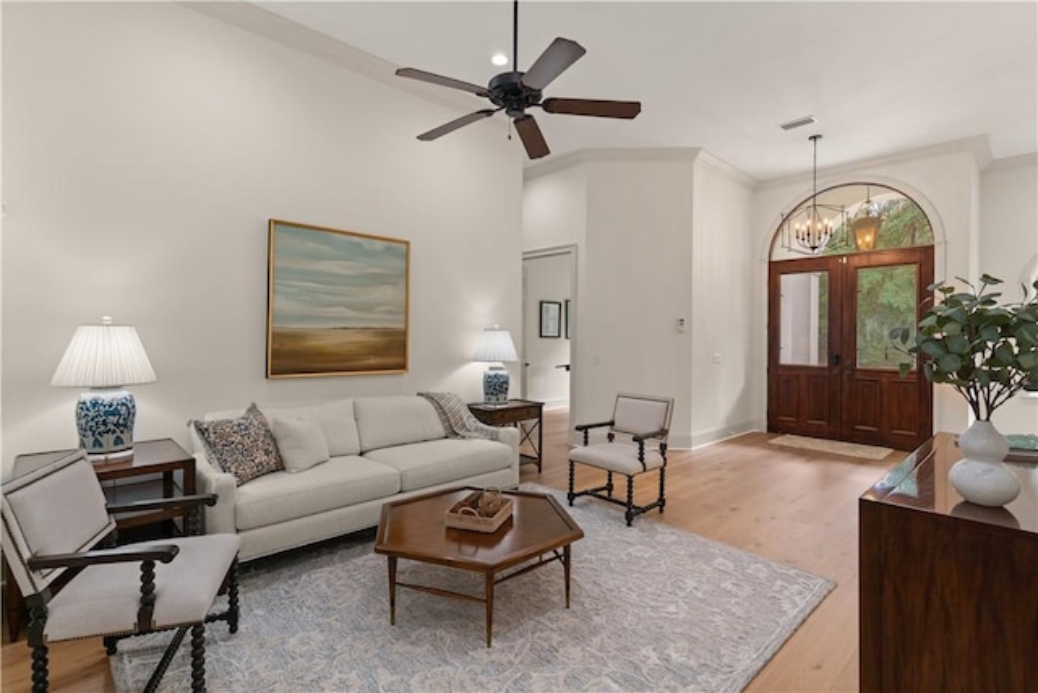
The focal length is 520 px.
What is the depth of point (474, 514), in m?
2.600
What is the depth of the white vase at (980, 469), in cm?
147.9
